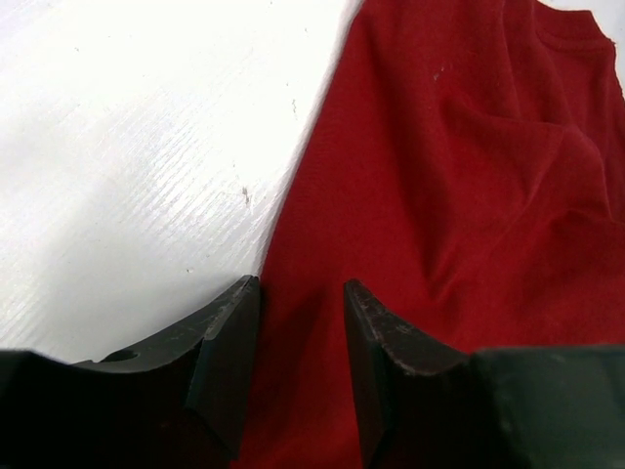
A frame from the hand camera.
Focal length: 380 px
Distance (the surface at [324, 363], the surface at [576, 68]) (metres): 0.25
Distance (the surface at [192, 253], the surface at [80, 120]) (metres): 0.06
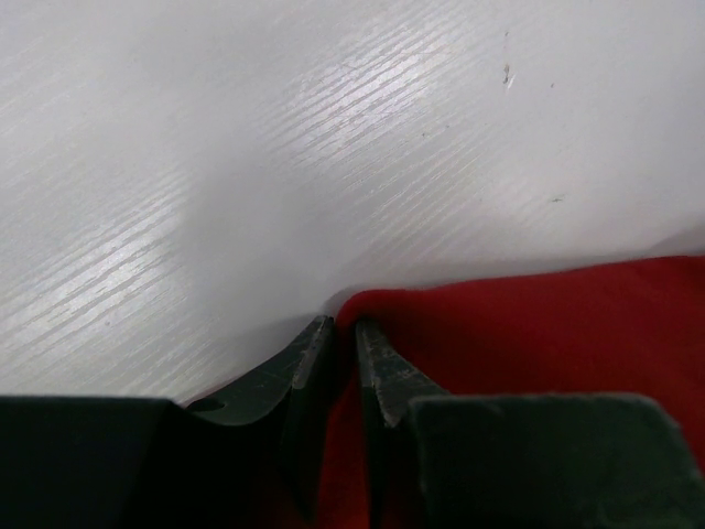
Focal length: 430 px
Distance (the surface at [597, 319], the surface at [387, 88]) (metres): 0.12
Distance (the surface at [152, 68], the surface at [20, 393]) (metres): 0.10
